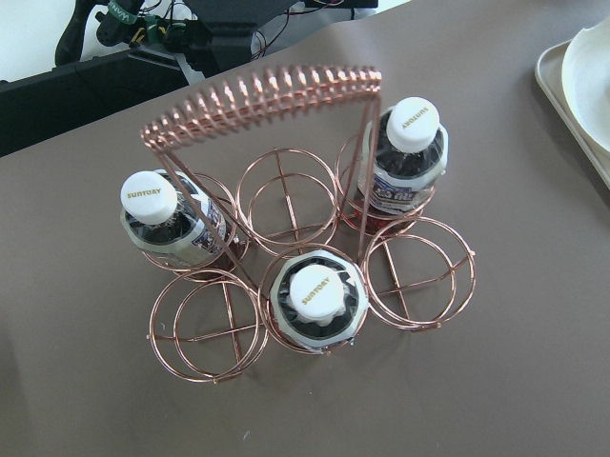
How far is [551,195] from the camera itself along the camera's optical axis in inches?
18.90

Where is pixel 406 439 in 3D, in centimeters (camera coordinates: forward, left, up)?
(42.2, -9.6, -19.9)

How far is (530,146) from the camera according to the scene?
0.496m

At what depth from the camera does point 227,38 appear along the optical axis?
1.745 ft

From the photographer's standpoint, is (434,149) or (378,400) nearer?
(434,149)

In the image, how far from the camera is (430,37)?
21.28 inches

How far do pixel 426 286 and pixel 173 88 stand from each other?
39.3cm

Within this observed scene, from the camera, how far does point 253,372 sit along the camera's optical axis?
445 mm

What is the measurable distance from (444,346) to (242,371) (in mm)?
204

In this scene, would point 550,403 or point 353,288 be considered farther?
point 550,403

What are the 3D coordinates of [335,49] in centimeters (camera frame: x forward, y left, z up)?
(54.1, -3.6, 22.1)

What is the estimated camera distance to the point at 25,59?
2.266ft

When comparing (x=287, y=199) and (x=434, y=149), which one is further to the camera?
(x=287, y=199)

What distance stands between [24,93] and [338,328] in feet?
1.507

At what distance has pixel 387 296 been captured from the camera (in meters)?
0.459

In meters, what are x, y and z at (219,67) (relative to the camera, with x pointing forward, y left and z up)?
(0.558, 0.108, 0.207)

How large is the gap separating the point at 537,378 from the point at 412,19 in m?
0.433

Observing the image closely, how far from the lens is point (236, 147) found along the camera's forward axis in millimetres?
513

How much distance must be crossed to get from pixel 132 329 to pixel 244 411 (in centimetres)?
14.4

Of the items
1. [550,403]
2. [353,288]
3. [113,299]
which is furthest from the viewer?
[113,299]

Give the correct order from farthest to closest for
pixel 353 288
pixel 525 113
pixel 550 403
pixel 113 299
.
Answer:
pixel 525 113 > pixel 113 299 > pixel 550 403 > pixel 353 288

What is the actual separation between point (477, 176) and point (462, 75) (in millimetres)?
129

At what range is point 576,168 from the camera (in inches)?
19.17
